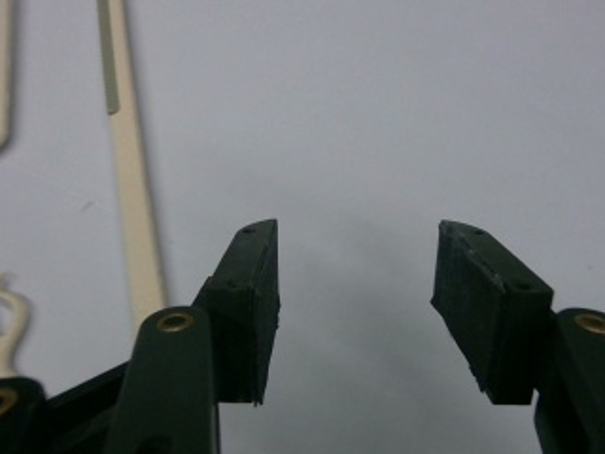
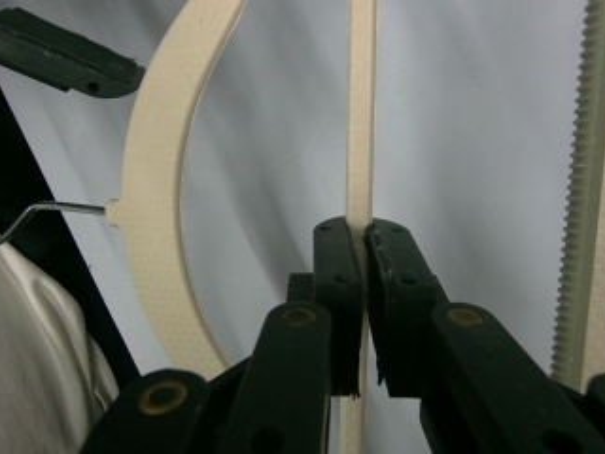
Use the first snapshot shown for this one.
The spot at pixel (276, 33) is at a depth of twenty-two centimetres.
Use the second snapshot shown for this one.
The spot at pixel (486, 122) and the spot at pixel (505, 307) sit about seven centimetres from each other.
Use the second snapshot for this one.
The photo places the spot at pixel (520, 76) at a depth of thirteen centimetres.
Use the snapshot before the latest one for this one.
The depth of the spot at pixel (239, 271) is eight centimetres.
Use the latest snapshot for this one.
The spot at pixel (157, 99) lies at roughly nine centimetres from the camera.
